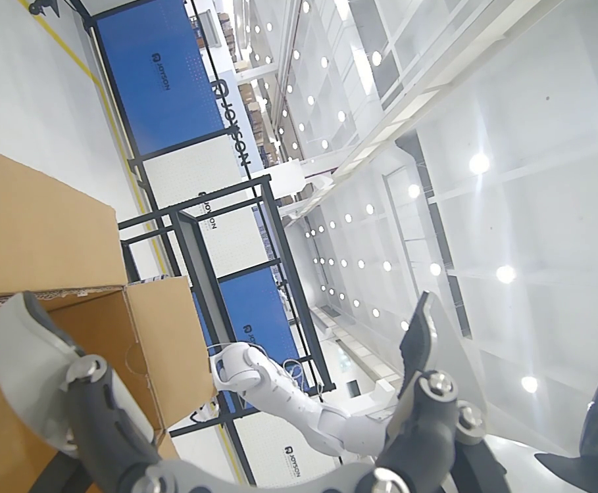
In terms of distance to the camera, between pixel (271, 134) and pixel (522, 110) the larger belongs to pixel (271, 134).
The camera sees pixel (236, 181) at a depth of 3.26 m.
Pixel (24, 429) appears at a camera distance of 0.34 m.
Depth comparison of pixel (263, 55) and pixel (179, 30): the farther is pixel (263, 55).
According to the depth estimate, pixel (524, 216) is 4.68 m from the camera.
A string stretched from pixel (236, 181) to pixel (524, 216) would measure 4.07 m.
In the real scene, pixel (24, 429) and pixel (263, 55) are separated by 7.11 m, point to point.
